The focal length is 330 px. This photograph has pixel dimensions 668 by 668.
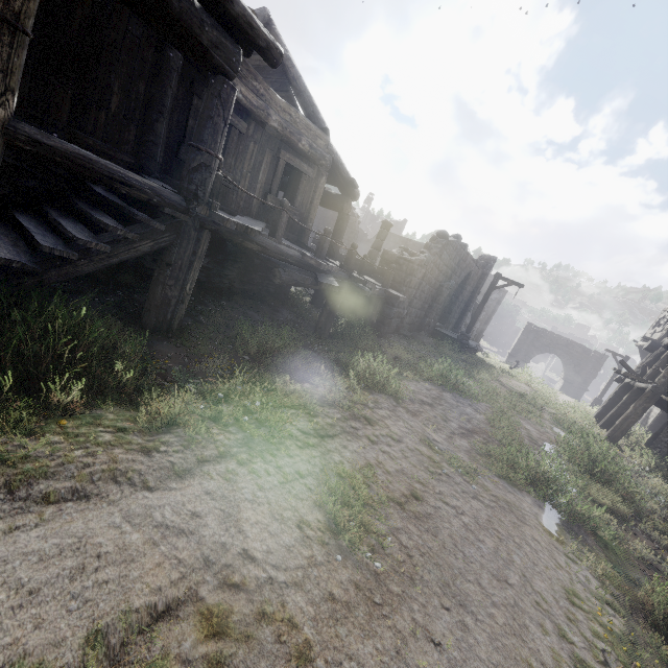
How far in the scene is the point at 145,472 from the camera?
8.62ft

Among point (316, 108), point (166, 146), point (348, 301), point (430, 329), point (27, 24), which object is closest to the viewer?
point (27, 24)

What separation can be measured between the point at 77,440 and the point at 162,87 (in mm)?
6306

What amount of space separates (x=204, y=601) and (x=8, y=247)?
4.59 meters

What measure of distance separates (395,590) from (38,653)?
2.22 m

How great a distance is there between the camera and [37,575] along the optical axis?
1769 mm

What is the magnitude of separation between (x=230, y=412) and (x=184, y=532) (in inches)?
69.5

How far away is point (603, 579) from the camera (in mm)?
3986

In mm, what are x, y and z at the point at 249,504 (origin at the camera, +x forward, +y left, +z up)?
(2797, 704, -1429)

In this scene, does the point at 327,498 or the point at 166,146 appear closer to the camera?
the point at 327,498

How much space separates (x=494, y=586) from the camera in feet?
10.1

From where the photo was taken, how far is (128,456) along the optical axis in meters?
2.69

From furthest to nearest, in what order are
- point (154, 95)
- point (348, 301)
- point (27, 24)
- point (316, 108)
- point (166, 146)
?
point (348, 301), point (316, 108), point (166, 146), point (154, 95), point (27, 24)

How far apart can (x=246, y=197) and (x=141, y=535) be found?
307 inches

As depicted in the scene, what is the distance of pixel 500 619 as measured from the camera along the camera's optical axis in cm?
278

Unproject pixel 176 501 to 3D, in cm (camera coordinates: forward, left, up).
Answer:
(252, 118, -126)

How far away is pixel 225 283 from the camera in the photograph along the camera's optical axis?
8.86m

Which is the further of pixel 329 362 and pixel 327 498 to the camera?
pixel 329 362

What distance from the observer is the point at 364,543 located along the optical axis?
9.73ft

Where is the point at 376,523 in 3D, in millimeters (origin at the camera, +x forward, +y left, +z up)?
(3213, -407, -1822)

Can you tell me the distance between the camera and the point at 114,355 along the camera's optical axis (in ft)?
12.5

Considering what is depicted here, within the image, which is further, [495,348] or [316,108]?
[495,348]

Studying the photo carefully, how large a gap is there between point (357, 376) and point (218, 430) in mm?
3827
